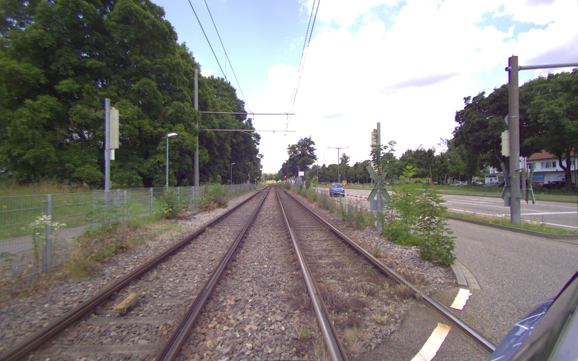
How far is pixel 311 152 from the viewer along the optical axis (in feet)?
245

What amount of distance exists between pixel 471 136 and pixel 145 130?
122ft

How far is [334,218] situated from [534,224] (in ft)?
22.2

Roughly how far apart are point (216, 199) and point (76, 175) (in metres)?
8.51

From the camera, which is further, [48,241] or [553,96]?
[553,96]

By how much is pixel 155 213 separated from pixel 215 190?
817 centimetres

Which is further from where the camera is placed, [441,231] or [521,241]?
[441,231]

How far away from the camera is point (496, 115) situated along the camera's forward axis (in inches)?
1447

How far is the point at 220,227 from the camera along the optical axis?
11.1 m

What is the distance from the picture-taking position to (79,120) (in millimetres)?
18533

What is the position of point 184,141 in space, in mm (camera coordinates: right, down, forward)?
(-7119, -2411, 21137)

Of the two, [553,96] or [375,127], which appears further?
[553,96]

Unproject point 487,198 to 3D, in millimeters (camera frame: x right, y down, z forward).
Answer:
(15945, 1645, 23560)

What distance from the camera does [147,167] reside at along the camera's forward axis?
2061cm

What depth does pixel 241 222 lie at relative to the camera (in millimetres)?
12670

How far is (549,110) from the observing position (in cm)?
2818

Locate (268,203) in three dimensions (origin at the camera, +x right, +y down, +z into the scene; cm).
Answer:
(-127, 201, 2333)

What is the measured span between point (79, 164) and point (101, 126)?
2742 millimetres

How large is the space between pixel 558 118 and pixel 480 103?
432 inches

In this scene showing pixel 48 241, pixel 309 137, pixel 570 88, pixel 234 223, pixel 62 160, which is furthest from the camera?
pixel 309 137

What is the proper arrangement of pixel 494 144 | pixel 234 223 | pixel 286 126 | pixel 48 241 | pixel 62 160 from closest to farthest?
pixel 48 241, pixel 234 223, pixel 62 160, pixel 286 126, pixel 494 144

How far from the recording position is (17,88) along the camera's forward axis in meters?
18.6

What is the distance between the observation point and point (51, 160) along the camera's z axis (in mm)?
17660
